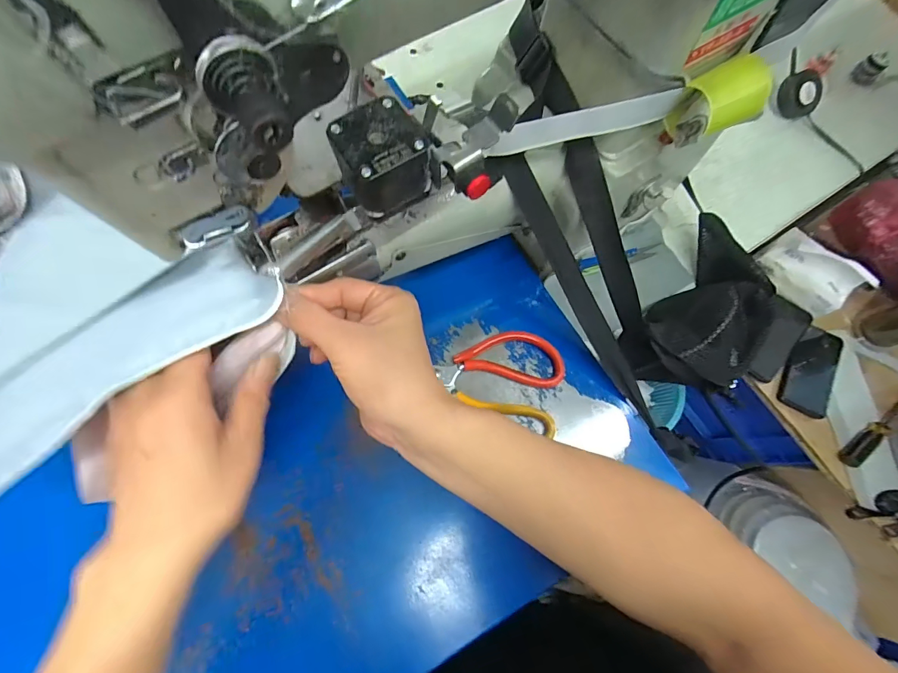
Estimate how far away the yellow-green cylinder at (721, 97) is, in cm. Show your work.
Edge pixels: (664, 120), (773, 81)
Physical span ≈ 7.9 cm
Apparent span = √((773 − 664)² + (120 − 81)²) = 116 px
Focal length ≈ 410 px
Depth = focal length × physical span / apparent span = 410 × 7.9 / 116 = 27.9 cm
